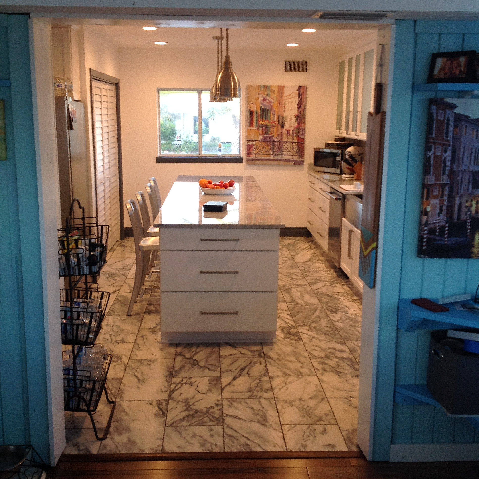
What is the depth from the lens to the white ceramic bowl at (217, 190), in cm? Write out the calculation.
Edge pixels: (201, 191), (235, 189)
True span parallel to the image plane ≈ 29.5 cm
Span in the image = √((235 − 201)² + (191 − 189)²) = 34 px
Focal length ≈ 530 px
Depth = focal length × true span ÷ span in the image = 530 × 29.5 ÷ 34 = 459.9 cm
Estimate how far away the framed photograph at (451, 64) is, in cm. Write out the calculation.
Edge pixels: (429, 70), (475, 70)
True span parallel to the image plane ≈ 18.8 cm
Span in the image = 475 − 429 = 46 px
Depth = focal length × true span ÷ span in the image = 530 × 18.8 ÷ 46 = 216.6 cm
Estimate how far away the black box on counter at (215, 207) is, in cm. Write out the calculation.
Edge pixels: (203, 206), (227, 207)
True span parallel to the image plane ≈ 17.6 cm
Span in the image = √((227 − 203)² + (207 − 206)²) = 24 px
Depth = focal length × true span ÷ span in the image = 530 × 17.6 ÷ 24 = 388.7 cm
